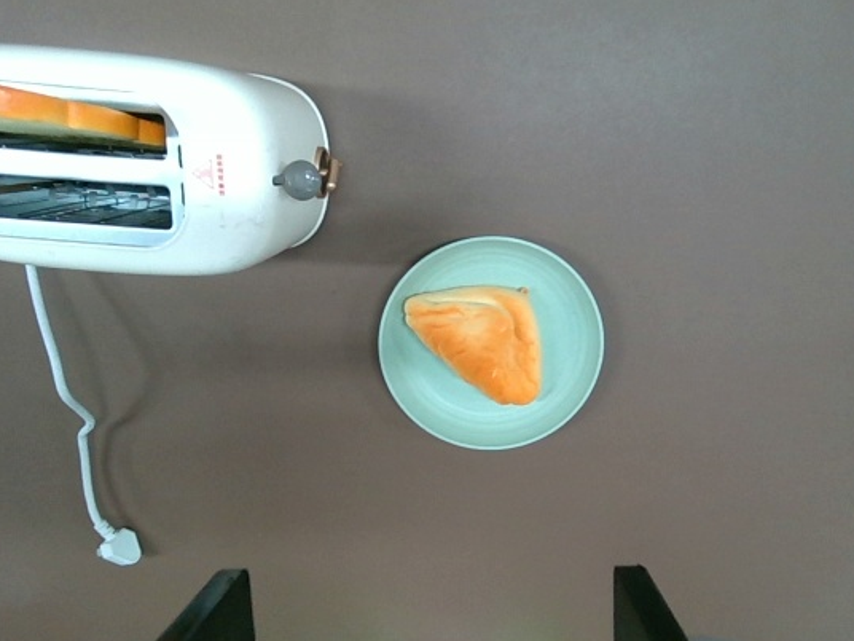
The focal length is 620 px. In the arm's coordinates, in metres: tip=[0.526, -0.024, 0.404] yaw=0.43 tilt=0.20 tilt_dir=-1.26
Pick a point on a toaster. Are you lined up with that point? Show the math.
Toaster: at (241, 179)
Where the gripper would land: (476, 264)
Error right in the picture ≈ -0.133 m
Error up in the picture ≈ 0.083 m
Picture right, in the arm's axes = (cos(yaw), sin(yaw)) = (cos(0.43), sin(0.43)) = (0.909, 0.417)
Picture up, in the arm's axes = (-sin(yaw), cos(yaw)) = (-0.417, 0.909)
Move = error right · picture right + error up · picture up = -0.133 · (0.909, 0.417) + 0.083 · (-0.417, 0.909) = (-0.156, 0.020) m
Target = tip + move = (0.526, -0.024) + (-0.156, 0.020) = (0.370, -0.004) m
Distance to move = √((-0.156)² + 0.020²) = 0.157 m
Lined up (within 0.02 m)? 0.157 ≥ 0.02, so no
